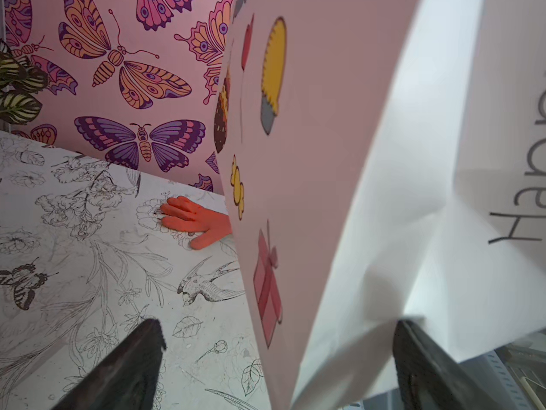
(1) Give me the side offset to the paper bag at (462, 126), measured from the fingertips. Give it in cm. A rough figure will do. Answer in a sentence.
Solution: The TCP must translate sideways to align with the paper bag at (462, 126), by 4 cm to the right.
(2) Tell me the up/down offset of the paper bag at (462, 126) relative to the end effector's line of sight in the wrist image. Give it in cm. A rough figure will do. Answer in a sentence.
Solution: The up/down offset of the paper bag at (462, 126) from the tool axis, in the tool frame, is 7 cm up.
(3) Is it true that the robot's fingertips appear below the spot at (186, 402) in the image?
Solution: No.
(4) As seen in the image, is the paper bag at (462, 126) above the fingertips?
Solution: Yes.
